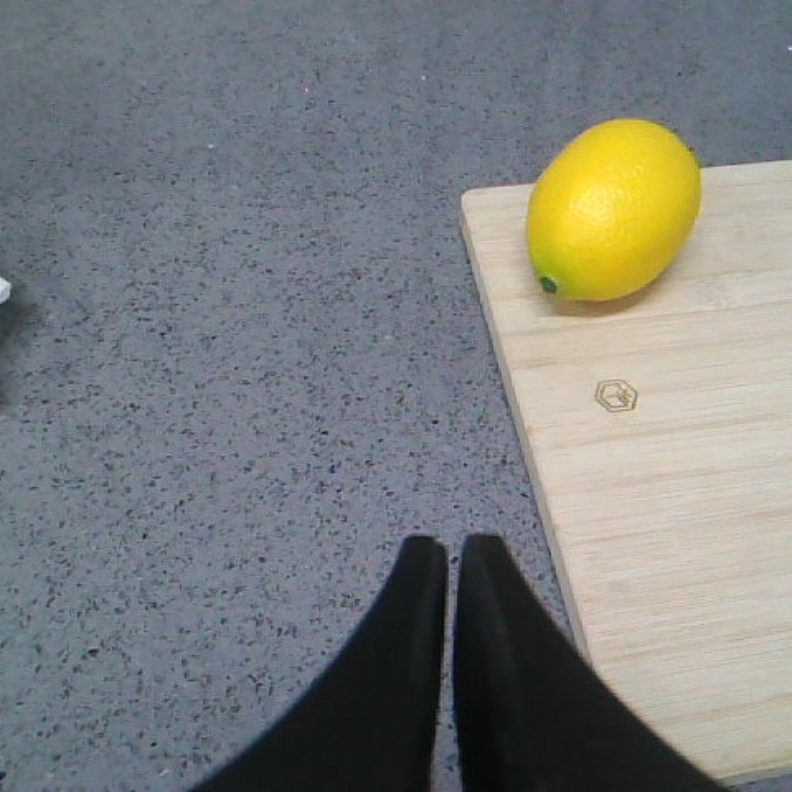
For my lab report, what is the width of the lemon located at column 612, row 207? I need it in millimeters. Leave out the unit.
69
